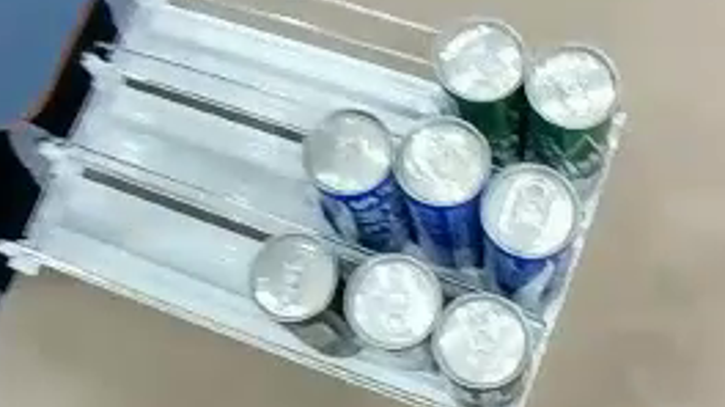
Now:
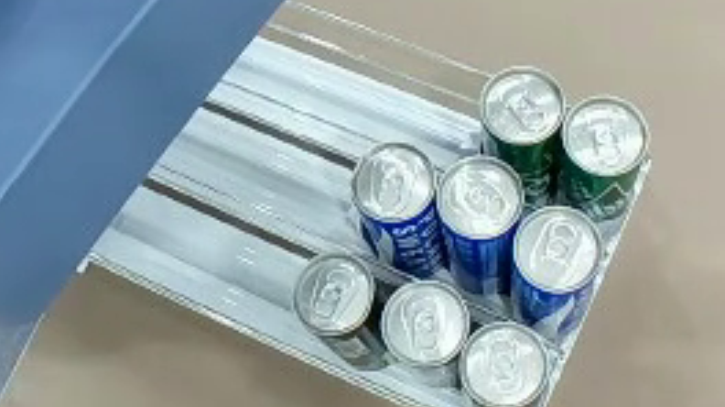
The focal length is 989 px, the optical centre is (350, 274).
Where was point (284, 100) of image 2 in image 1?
[226, 75]
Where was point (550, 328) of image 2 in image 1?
[530, 298]
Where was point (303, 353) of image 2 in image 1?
[269, 343]
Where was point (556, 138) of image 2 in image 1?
[520, 93]
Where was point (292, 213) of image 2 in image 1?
[242, 194]
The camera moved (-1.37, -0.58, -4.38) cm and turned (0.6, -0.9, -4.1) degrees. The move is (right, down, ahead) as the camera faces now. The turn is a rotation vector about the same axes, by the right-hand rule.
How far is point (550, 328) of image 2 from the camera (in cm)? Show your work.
Match in image 1: (530, 298)
Lens distortion: small
Corrected for the turn = (530, 298) rotated by (-0.6, 0.9, 4.1) degrees = (544, 322)
Disparity in x = 544 − 550 = -6 px, too small to triangulate
Depth by eye ≈ 63.9 cm
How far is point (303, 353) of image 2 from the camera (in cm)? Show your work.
Match in image 1: (269, 343)
Lens distortion: small
Corrected for the turn = (269, 343) rotated by (-0.6, 0.9, 4.1) degrees = (279, 348)
Disparity in x = 279 − 303 = -24 px
Pixels from centre = 279 − 350 = -71 px
Depth = (focal length × move right − pixels from centre × move ahead) ÷ disparity = (989 × (-1.37) − (-71) × (-4.38)) ÷ (-24) = (-1354.93 − 310.98) ÷ (-24) = -1665.91 ÷ (-24) = 69.4 cm
